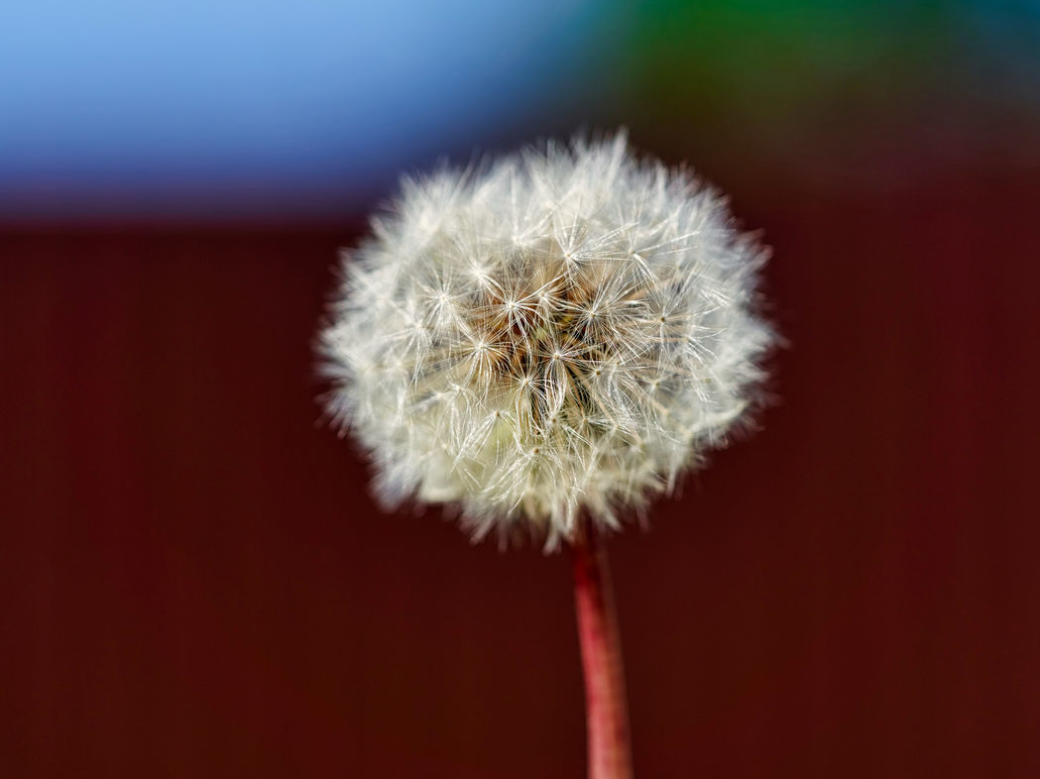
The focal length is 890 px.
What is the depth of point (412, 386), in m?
0.086
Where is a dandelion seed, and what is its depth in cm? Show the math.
Pixel: (545, 336)
Endpoints: (332, 404), (758, 268)
Span in pixels = sqrt((758 - 332)**2 + (404 - 268)**2) = 447 px
Physical span ~ 4.3 cm
Depth = focal length * physical span / span in pixels = 890 * 4.3 / 447 = 8.6 cm
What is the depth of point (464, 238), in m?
0.088
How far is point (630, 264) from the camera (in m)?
0.084
